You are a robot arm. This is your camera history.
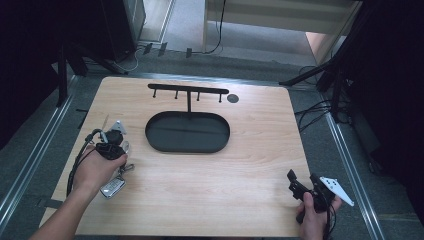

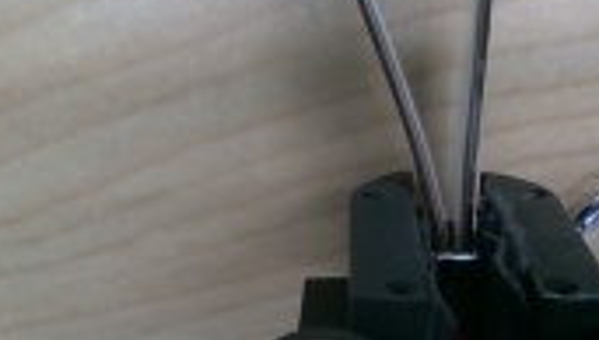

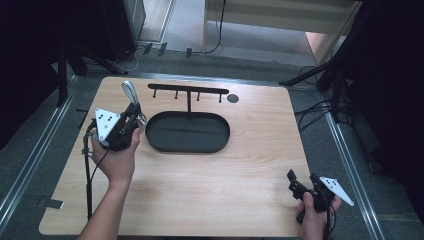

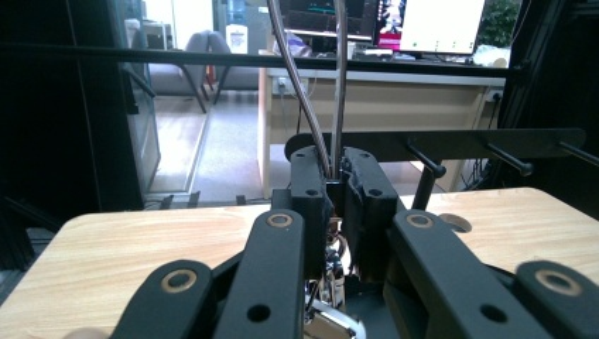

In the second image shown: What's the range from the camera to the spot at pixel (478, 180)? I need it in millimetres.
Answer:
Around 103 millimeters
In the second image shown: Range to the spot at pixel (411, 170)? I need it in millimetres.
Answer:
Around 105 millimeters
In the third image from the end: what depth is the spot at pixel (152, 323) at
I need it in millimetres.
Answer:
Around 118 millimeters
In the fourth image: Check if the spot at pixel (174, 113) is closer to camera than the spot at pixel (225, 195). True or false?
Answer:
False
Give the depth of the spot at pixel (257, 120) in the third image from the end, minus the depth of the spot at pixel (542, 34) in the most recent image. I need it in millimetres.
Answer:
-1088 millimeters
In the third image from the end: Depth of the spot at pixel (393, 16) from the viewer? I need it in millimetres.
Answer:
Around 109 millimeters
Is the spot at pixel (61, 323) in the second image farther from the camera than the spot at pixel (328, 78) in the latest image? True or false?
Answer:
False
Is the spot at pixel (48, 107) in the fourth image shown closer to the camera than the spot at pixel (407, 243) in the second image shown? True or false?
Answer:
False
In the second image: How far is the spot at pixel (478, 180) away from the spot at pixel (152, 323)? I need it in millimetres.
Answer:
Around 54 millimeters
